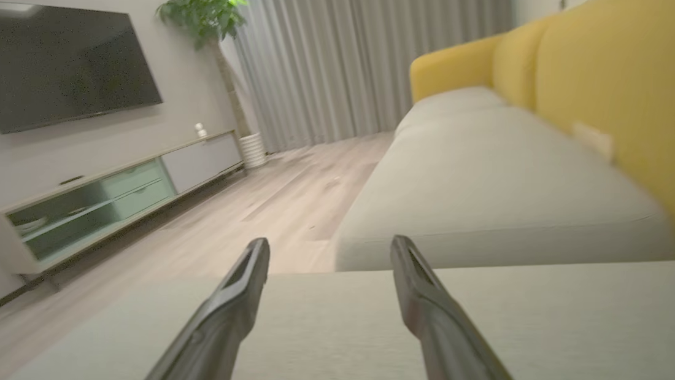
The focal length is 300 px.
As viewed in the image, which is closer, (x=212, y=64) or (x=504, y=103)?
(x=504, y=103)

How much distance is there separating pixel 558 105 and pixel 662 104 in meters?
0.568

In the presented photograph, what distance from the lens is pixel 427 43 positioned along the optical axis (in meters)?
3.310

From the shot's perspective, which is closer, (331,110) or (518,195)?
(518,195)

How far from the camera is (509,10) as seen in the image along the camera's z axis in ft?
9.891

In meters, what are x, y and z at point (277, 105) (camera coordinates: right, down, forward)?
(-0.776, -1.087, 4.009)

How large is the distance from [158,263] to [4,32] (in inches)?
62.57

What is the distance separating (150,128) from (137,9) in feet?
3.340

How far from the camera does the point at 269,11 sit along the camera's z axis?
11.915 feet

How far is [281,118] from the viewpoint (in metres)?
4.056

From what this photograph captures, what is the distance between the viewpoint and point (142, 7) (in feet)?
8.662

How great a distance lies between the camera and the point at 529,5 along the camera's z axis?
243.0 cm

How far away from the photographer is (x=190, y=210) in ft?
8.064

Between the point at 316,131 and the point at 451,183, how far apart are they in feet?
11.340

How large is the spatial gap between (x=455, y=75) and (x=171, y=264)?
96.00 inches

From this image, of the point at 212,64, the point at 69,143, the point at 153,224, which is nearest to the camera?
the point at 69,143

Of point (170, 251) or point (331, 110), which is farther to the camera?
point (331, 110)

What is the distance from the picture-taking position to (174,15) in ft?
9.504

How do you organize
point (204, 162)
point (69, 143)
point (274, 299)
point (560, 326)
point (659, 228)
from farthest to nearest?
1. point (204, 162)
2. point (69, 143)
3. point (659, 228)
4. point (274, 299)
5. point (560, 326)

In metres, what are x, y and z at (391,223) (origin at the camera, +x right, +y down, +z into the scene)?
(0.105, 0.066, 0.586)

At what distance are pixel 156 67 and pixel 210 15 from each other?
2.415 ft

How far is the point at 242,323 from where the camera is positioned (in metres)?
0.078

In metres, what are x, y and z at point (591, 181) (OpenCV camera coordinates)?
(0.454, -0.015, 0.548)
